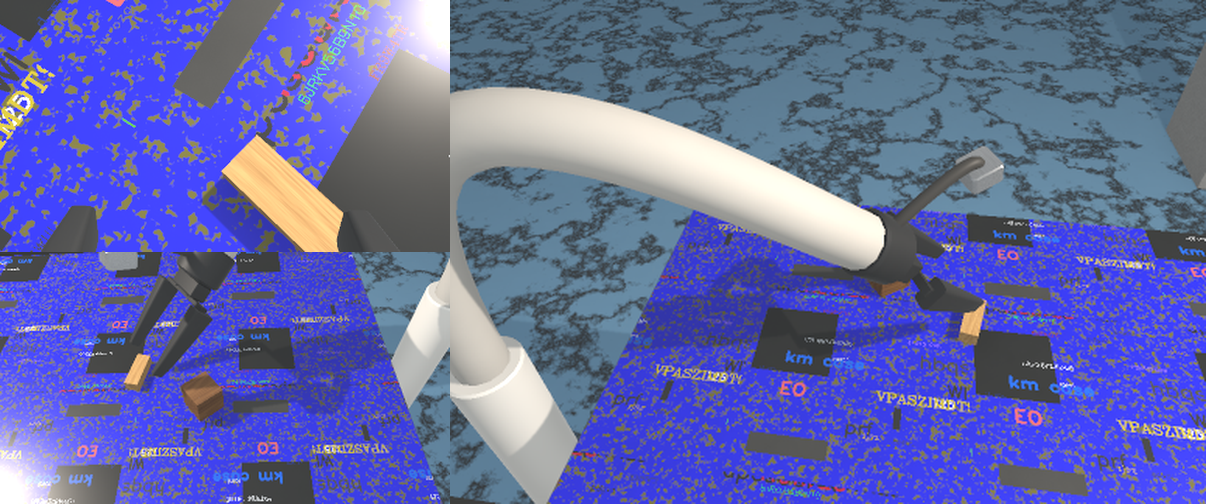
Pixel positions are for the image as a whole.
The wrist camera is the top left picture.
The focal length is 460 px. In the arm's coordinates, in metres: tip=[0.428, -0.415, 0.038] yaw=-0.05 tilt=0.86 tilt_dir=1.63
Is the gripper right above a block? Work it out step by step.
Block: at (289, 204)
Spot straight below the gripper: (226, 231)
Gap right in the picture ≈ 0.027 m
Gap up in the picture ≈ 0.011 m
Picture right, in the arm's axes = (cos(yaw), sin(yaw)) = (cos(-0.05), sin(-0.05)) = (0.999, -0.050)
Picture up, in the arm's axes = (-sin(yaw), cos(yaw)) = (0.050, 0.999)
Move = gap right * picture right + gap up * picture up = 0.027 * (0.999, -0.050) + 0.011 * (0.050, 0.999) = (0.028, 0.010) m
Target = tip + move = (0.428, -0.415) + (0.028, 0.010) = (0.456, -0.405) m
Distance to move = sqrt(0.028^2 + 0.010^2) = 0.030 m
Lined up (within 0.02 m)? 0.030 >= 0.02, so no
